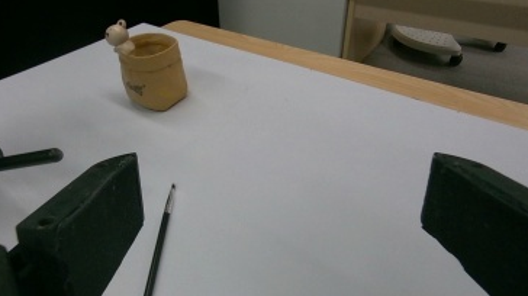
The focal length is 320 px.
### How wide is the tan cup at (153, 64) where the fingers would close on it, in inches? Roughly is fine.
3 in

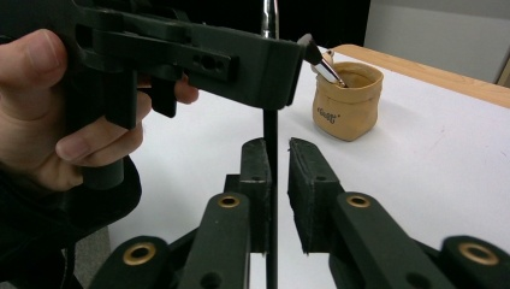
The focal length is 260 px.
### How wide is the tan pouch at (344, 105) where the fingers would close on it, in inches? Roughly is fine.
3 in

